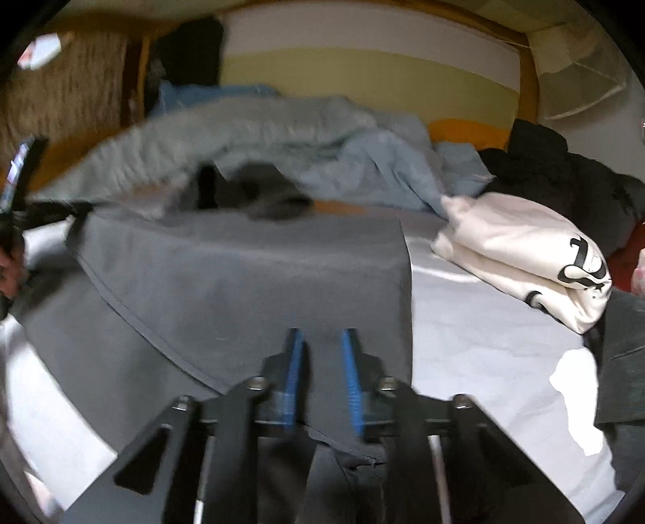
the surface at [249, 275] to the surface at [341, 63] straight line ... 43.0 inches
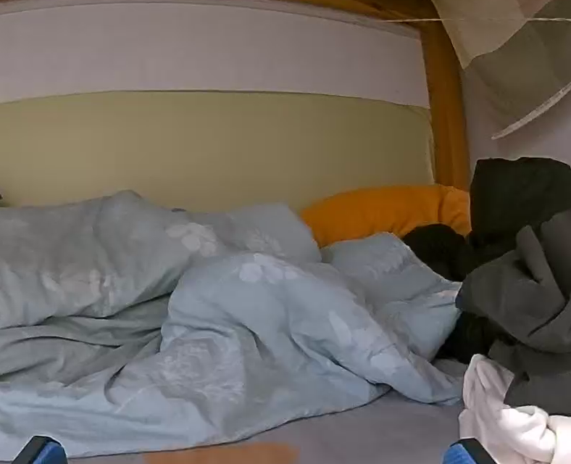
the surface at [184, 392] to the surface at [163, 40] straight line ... 35.5 inches
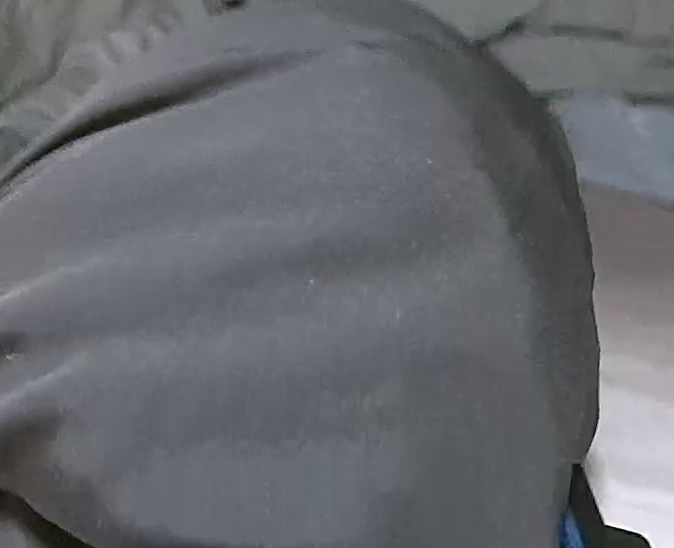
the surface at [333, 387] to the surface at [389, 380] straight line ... 0.3 inches
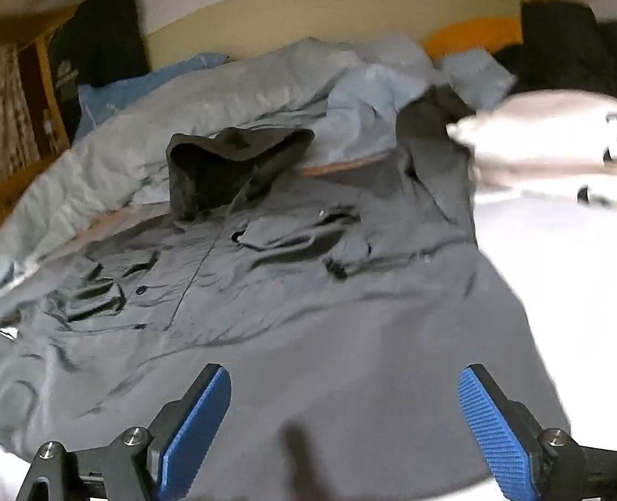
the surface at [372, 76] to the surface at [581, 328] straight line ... 25.1 inches
